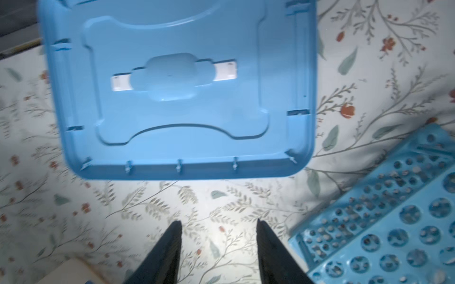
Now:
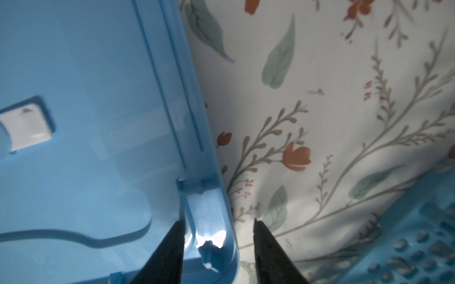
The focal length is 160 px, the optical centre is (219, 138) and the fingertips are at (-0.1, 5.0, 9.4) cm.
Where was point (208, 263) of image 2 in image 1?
[292, 157]
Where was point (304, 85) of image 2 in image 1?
[357, 76]
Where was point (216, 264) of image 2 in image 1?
[296, 158]
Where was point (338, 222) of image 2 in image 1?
[364, 151]
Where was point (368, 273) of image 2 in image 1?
[378, 178]
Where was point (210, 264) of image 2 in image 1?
[293, 158]
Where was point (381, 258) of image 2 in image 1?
[386, 171]
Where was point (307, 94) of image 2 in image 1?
[358, 80]
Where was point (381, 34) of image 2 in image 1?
[396, 59]
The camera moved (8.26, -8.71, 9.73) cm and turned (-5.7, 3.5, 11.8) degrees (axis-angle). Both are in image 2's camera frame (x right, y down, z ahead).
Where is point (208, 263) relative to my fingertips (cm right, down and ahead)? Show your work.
Match in image 1: (292, 157)
Lens distortion: small
With the camera's turn undone = (292, 157) rotated by (5.7, -3.5, -11.8) degrees = (281, 127)
Shift in y = 127 - 263 = -136 px
Pixels from centre = 127 - 138 = -11 px
Depth = (focal length * move down - pixels from centre * move ahead) / shift = (160 * (-8.71) - (-11) * 9.73) / (-136) = (-1393.6 - (-107.03)) / (-136) = -1286.57 / (-136) = 9.5 cm
Right of the camera ≈ -0.6 cm
Down from the camera ≈ 7.0 cm
Offset = (right, down, depth) - fingertips = (-0.6, 7.0, 9.5) - (-0.1, 5.0, 9.4) = (-0.5, 2.0, 0.1) cm
Is that point where the fingertips would close? maybe
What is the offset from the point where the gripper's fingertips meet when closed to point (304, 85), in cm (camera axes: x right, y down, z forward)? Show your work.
Match in image 1: (357, 76)
Lens distortion: small, but non-square pixels can throw off triangulation
Depth ≈ 8.2 cm
Right of the camera = (x - centre x) * depth / focal length = (304 - 219) * 8.2 / 160 = 4.4 cm
Down from the camera = (y - centre y) * depth / focal length = (85 - 138) * 8.2 / 160 = -2.7 cm
Offset = (right, down, depth) - fingertips = (4.4, -2.7, 8.2) - (-0.1, 5.0, 9.4) = (4.5, -7.7, -1.2) cm
Is that point where the fingertips would close? no
